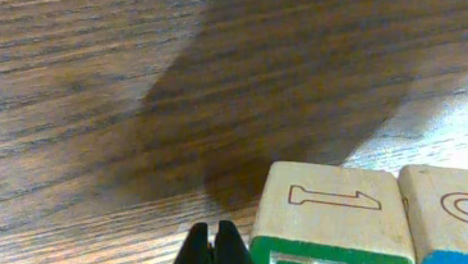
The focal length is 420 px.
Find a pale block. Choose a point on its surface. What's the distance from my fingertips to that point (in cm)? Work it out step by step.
Where the fingertips would meet: at (214, 244), depth: about 9.5 cm
Pale block: at (333, 247), depth: about 7.5 cm
Ahead = object depth - fingertip depth = 7.5 - 9.5 = -2.0 cm
Right of the fingertips: about 2.2 cm
Down from the fingertips: about -0.6 cm
Total distance = sqrt(ahead^2 + right^2 + down^2) = sqrt((-2.0)^2 + 2.2^2 + (-0.6)^2) = 3.0 cm
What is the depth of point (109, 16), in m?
0.083
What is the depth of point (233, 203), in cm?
10.6
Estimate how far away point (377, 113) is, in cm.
11.3
